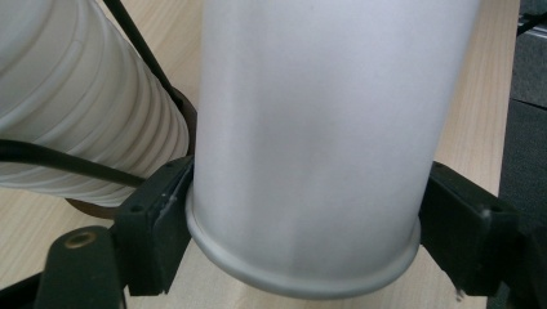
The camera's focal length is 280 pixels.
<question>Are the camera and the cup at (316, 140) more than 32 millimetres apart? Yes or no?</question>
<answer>yes</answer>
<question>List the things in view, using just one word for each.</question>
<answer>Gripper, cup, lamp, table, floor</answer>
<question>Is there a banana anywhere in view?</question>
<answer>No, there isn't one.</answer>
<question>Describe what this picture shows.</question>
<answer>A black gripper's jaws are around a smooth whitish cup-like object above a light wood-grain surface, with a ridged white object held by dark curved strips to the left and dark grey flooring at the right.</answer>
